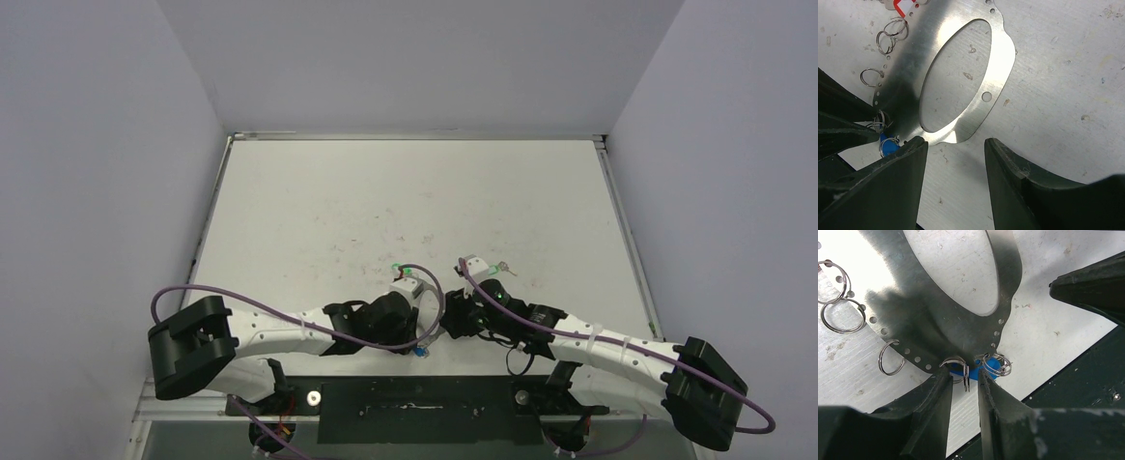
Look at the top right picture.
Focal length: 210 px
Figure out whether the spot at <895, 177> or the spot at <1104, 80> is nearer the camera. Reply in plain English.
Between the spot at <1104, 80> and the spot at <895, 177>, the lens is nearest to the spot at <895, 177>.
Which is farther out, the spot at <1102, 109> or the spot at <963, 61>? Reply in plain English.
Comparing how far the spot at <1102, 109> and the spot at <963, 61> are from the camera, the farther is the spot at <963, 61>.
The white table located at <1083, 72> closer than 280 millimeters to the lens?
Yes.
Would you say the spot at <1002, 113> or the spot at <988, 152> is farther from the camera? Reply in plain English.
Between the spot at <1002, 113> and the spot at <988, 152>, the one lying at greater depth is the spot at <1002, 113>.
